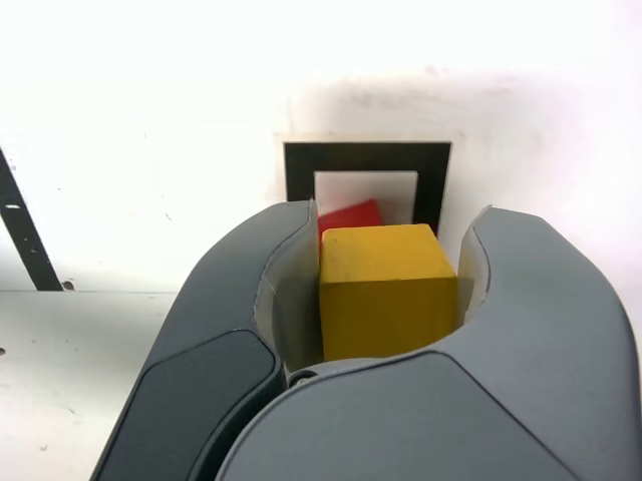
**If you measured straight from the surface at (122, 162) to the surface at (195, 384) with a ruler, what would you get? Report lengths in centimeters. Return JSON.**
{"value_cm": 20.9}

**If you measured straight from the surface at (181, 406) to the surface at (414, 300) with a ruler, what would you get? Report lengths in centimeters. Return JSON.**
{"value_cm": 7.0}

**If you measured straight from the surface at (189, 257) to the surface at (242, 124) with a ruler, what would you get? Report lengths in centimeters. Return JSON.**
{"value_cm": 10.1}

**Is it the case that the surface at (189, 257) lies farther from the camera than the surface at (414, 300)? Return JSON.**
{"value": true}

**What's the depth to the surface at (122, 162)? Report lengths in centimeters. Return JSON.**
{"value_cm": 23.6}

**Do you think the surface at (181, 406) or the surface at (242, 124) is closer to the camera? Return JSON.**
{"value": "surface at (181, 406)"}

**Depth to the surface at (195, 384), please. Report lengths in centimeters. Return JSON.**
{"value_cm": 6.6}

